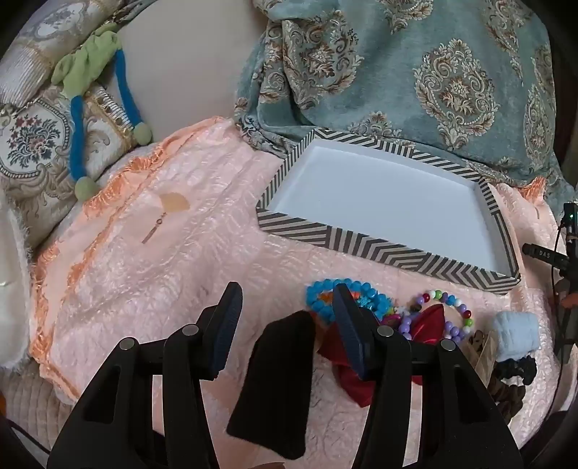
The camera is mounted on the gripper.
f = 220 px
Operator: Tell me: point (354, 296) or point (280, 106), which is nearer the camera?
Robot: Point (354, 296)
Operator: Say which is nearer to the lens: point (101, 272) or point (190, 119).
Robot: Point (101, 272)
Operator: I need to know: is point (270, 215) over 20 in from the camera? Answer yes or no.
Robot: No
